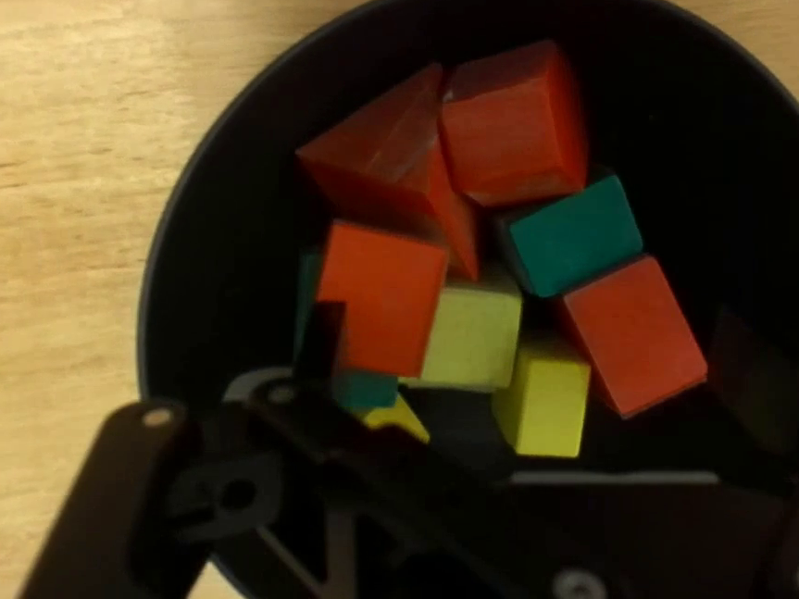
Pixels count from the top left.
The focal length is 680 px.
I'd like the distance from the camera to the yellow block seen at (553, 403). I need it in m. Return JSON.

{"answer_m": 0.185}

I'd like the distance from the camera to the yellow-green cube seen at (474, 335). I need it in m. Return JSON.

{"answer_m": 0.184}

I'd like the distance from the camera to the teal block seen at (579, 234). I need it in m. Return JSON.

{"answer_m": 0.178}

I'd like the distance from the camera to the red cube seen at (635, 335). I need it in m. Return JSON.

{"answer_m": 0.179}

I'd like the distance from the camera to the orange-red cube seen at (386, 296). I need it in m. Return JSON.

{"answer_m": 0.160}

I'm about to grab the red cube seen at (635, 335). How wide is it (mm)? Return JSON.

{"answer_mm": 28}

